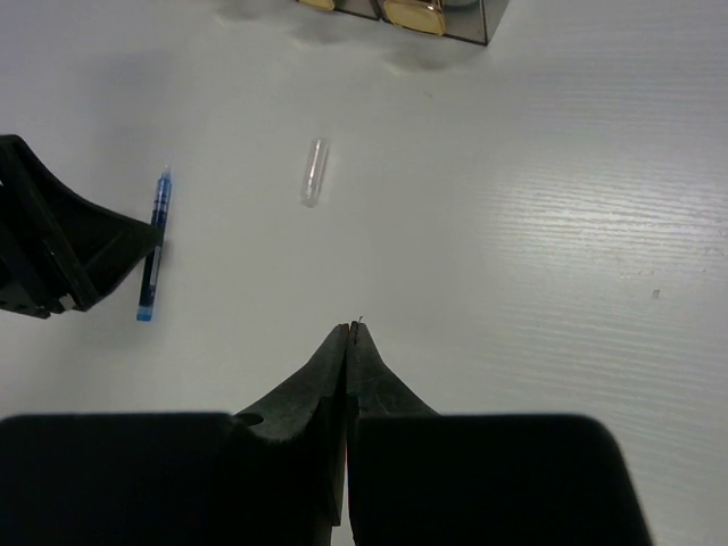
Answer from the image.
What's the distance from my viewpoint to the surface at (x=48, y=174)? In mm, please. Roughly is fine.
Around 236 mm.
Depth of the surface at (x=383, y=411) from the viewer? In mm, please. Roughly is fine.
Around 78 mm.
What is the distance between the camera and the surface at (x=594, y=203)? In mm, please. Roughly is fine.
Around 253 mm.
